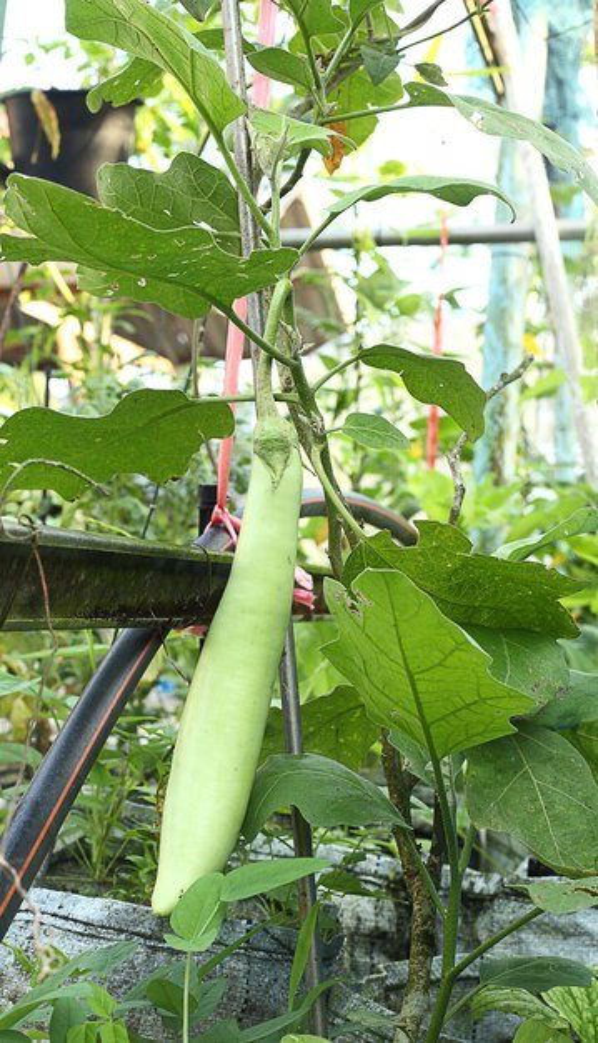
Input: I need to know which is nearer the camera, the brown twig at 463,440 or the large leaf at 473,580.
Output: large leaf
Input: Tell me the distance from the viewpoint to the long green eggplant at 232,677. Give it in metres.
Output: 0.869
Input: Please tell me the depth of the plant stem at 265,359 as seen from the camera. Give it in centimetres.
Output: 93.0
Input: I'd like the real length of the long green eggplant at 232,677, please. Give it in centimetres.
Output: 24.0
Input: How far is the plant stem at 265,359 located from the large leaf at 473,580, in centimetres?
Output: 15.8
